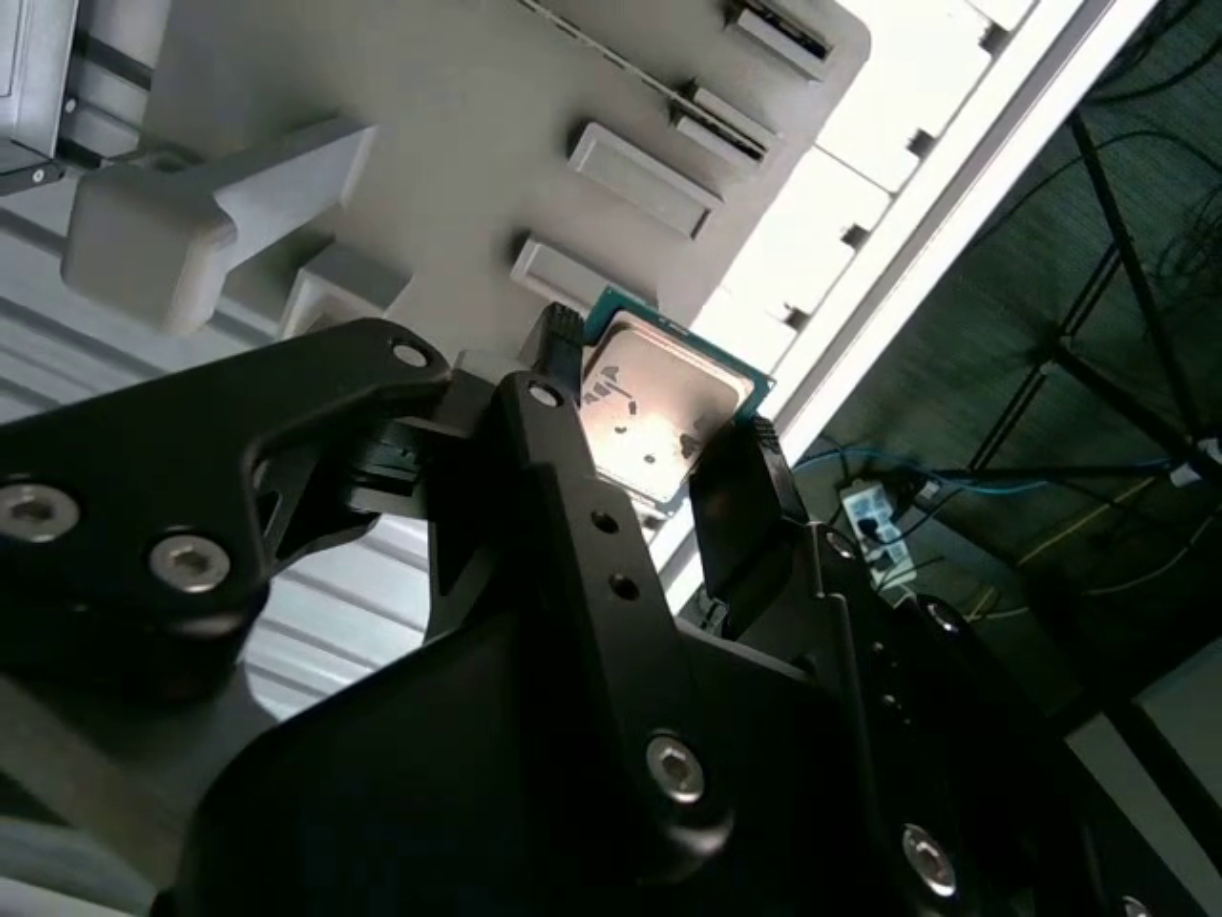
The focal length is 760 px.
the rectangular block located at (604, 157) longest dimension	5 cm.
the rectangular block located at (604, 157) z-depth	27 cm.
